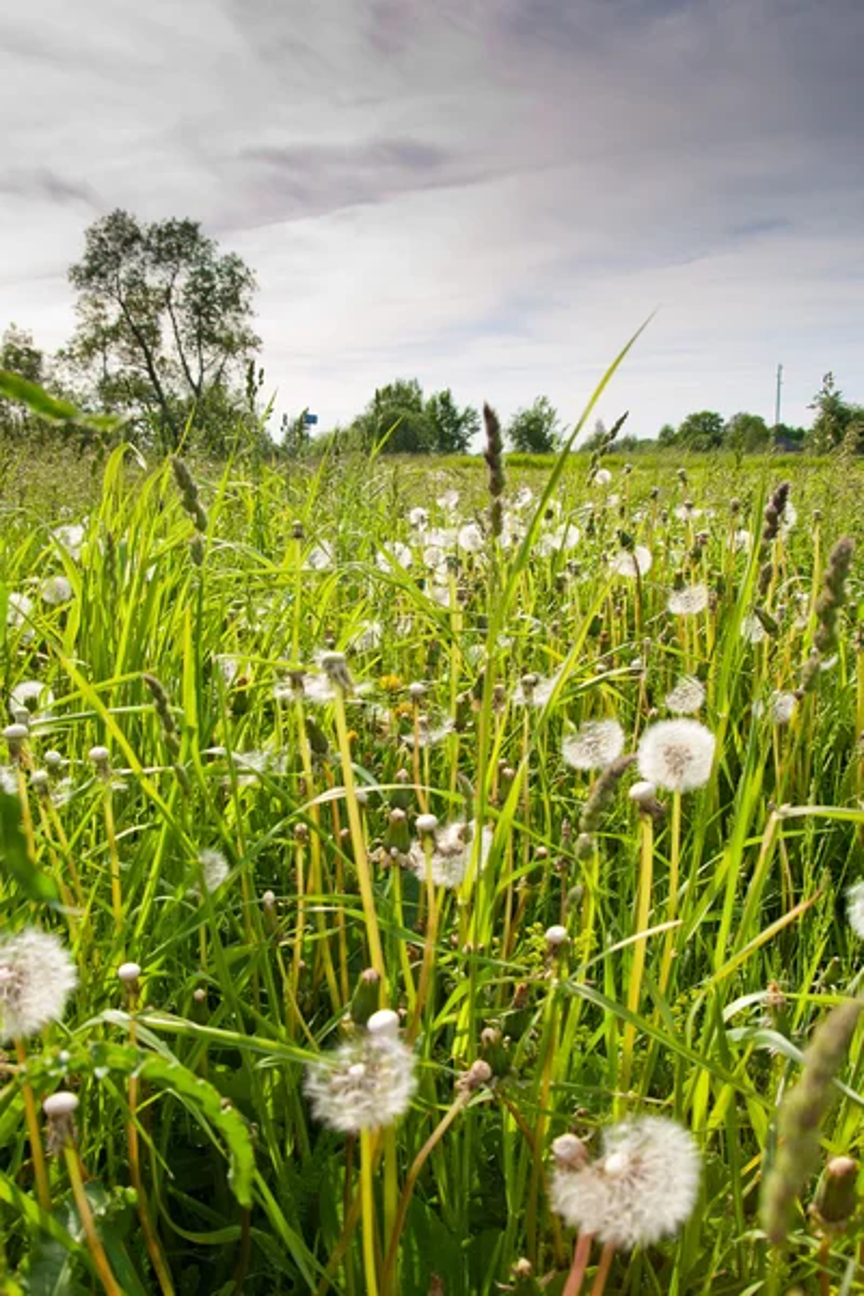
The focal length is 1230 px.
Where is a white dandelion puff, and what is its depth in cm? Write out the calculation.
Location: (631, 1184)
Edge pixels: (562, 1217), (698, 1150)
Size in the image = sqrt((698 - 562)**2 + (1217 - 1150)**2) = 152 px
Physical size ~ 4.8 cm
Depth = focal length * physical size / size in the image = 1230 * 4.8 / 152 = 38.8 cm
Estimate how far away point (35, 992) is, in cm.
42.7
